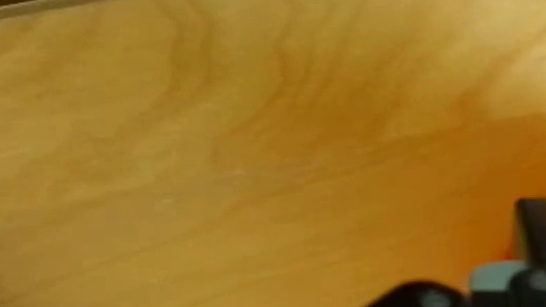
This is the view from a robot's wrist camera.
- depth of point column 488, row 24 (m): 0.26
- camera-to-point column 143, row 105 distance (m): 0.28
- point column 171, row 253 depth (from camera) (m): 0.29
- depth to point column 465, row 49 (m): 0.26
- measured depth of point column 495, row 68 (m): 0.26
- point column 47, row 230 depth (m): 0.29
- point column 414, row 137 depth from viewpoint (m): 0.27
